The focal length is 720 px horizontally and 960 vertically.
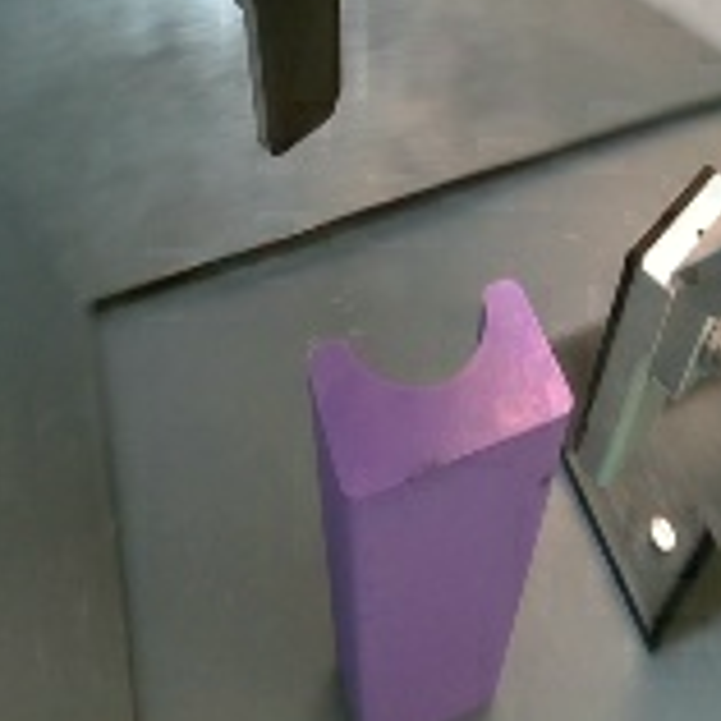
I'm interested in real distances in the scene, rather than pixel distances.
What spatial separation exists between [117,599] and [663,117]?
0.381m

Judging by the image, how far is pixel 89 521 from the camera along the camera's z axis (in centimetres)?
31.3

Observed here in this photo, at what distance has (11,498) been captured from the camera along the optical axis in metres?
0.290

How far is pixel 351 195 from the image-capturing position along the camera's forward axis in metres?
0.409

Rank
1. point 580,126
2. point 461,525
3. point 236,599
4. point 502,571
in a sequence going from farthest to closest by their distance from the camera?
point 580,126 → point 236,599 → point 502,571 → point 461,525

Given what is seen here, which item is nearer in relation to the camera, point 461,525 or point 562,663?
point 461,525

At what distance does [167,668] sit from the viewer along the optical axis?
0.299 meters

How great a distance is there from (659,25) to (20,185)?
37.7 centimetres

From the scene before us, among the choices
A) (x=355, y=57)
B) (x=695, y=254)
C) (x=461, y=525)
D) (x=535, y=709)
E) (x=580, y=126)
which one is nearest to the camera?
(x=695, y=254)

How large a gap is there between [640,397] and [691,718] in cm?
21.7

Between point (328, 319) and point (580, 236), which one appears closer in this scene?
point (328, 319)

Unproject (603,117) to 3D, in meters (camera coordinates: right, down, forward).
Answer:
(0.150, -0.112, 0.439)

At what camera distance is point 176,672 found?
0.297 m

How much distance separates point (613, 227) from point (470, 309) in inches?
3.88

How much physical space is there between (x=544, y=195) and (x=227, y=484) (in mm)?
226

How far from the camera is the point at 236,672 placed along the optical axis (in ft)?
0.975

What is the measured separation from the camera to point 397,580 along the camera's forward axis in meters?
0.193

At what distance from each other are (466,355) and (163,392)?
0.509ft

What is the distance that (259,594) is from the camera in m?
0.313

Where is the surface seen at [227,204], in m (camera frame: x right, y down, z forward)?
(-0.072, -0.063, 0.395)

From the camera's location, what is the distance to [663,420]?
0.341 m

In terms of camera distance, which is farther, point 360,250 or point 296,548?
point 360,250

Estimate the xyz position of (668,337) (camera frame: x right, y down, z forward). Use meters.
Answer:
(0.045, -0.003, 0.104)
